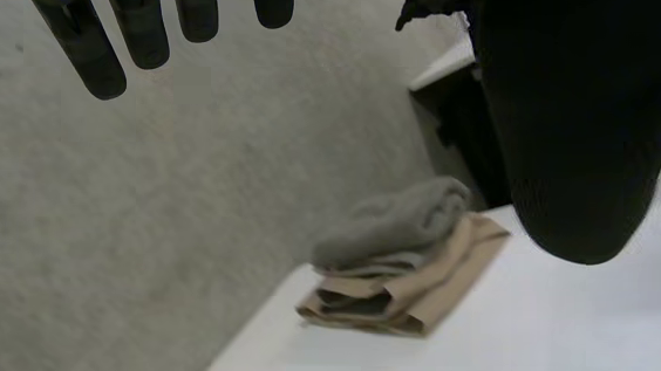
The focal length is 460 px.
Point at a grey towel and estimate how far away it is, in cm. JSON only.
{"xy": [409, 220], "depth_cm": 58.6}
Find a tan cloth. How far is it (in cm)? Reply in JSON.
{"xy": [407, 303], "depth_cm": 54.2}
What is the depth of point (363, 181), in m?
1.310
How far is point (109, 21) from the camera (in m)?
0.834
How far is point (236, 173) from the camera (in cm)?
95.7
